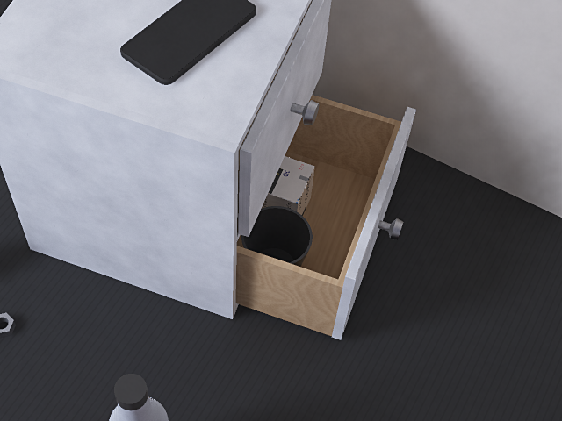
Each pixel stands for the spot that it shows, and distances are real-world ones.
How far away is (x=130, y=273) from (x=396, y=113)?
431 millimetres

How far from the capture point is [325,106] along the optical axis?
1162 millimetres

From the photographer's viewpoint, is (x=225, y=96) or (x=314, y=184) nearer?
(x=225, y=96)

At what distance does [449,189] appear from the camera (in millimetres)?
1261

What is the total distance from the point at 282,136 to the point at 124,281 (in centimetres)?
30.9

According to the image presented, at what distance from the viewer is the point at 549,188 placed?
1214 mm

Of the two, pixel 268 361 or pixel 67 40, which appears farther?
pixel 268 361

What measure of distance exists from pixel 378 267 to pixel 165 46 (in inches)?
17.49

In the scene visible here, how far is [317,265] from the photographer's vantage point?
3.830ft

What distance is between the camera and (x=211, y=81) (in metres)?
0.891

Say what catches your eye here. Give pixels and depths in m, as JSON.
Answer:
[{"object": "cup", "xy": [280, 235], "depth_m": 1.154}]

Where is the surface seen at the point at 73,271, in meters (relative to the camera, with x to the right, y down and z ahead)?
(-0.268, 0.079, 1.160)

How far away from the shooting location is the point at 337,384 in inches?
43.01

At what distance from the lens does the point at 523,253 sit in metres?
1.209

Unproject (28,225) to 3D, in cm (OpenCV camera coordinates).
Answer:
(-31.4, 1.9, 112.0)

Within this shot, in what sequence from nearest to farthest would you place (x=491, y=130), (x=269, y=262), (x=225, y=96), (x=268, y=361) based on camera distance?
1. (x=225, y=96)
2. (x=269, y=262)
3. (x=268, y=361)
4. (x=491, y=130)

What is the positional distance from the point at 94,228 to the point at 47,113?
8.01 inches

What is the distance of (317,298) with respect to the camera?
1.051 meters
